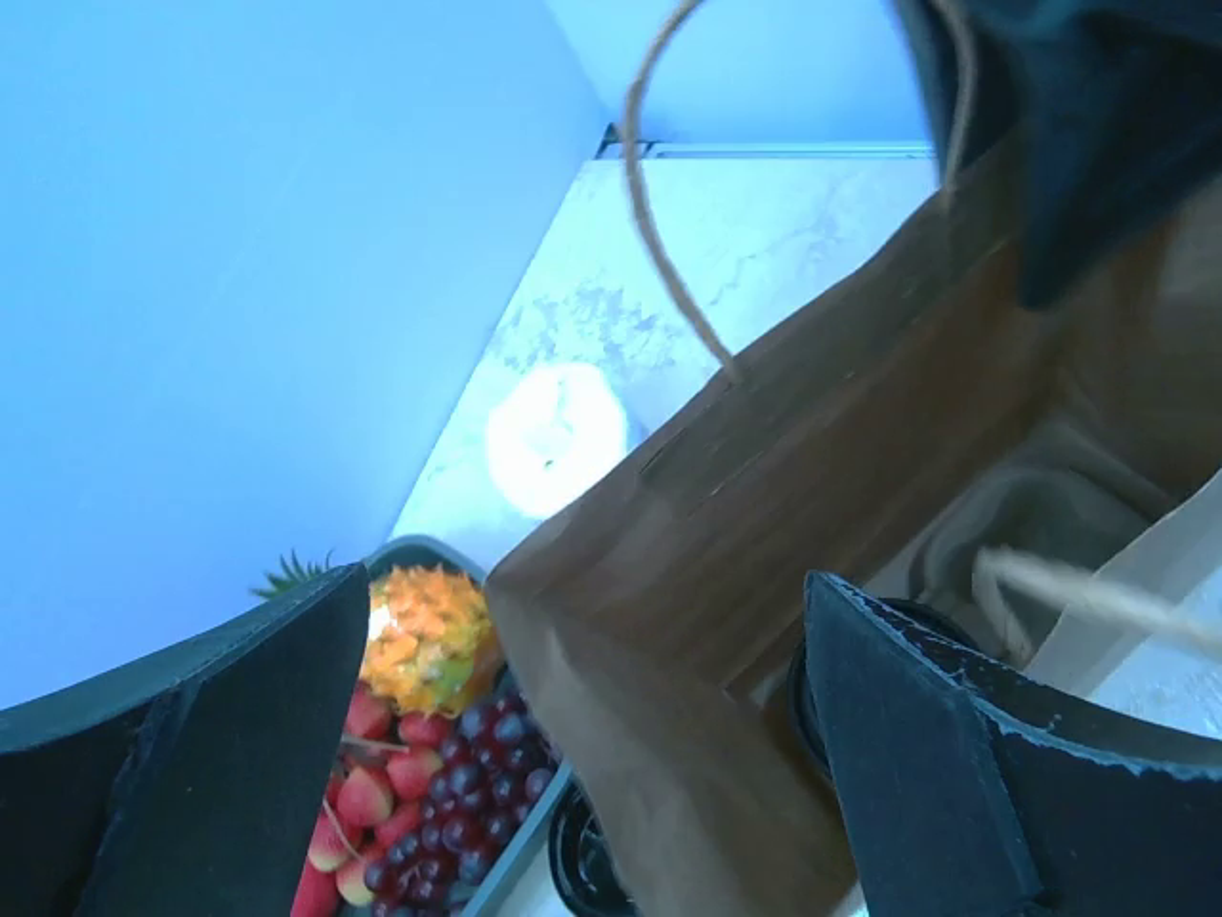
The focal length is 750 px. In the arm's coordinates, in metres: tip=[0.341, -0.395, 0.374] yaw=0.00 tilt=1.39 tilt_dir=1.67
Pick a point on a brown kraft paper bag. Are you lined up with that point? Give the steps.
Brown kraft paper bag: pixel (646, 606)
Where the gripper would land if it went straight down: (891, 780)
Gap right in the image: about -0.063 m
Gap up in the image: about 0.056 m
Image right, in the arm's axes = (cos(yaw), sin(yaw)) = (cos(0.00), sin(0.00)) = (1.000, 0.000)
Image up, in the arm's axes = (-sin(yaw), cos(yaw)) = (0.000, 1.000)
Move = gap right * image right + gap up * image up = -0.063 * (1.000, 0.000) + 0.056 * (0.000, 1.000) = (-0.063, 0.056) m
Target = tip + move = (0.341, -0.395) + (-0.063, 0.056) = (0.278, -0.339) m
Distance to move = sqrt((-0.063)^2 + 0.056^2) = 0.084 m
Lined up (within 0.02 m)? 0.084 >= 0.02, so no
